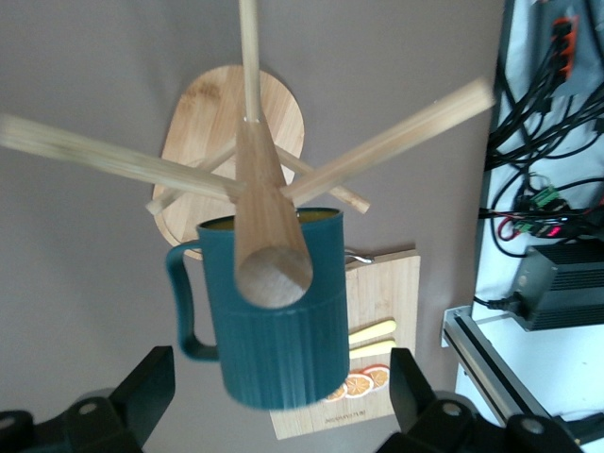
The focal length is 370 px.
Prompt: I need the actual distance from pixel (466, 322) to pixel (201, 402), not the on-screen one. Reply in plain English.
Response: The distance from pixel (466, 322) to pixel (201, 402) is 42.1 cm.

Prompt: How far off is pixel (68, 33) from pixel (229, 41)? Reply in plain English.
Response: The distance of pixel (229, 41) from pixel (68, 33) is about 13.6 cm.

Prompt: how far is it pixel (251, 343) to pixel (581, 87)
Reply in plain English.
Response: Measured in 3D, the distance from pixel (251, 343) to pixel (581, 87) is 42.2 cm.

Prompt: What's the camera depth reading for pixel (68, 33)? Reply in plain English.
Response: Relative to the camera, pixel (68, 33) sits at a depth of 31.2 cm.

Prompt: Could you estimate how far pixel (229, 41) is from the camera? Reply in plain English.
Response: From the viewpoint of this photo, pixel (229, 41) is 33.6 cm away.

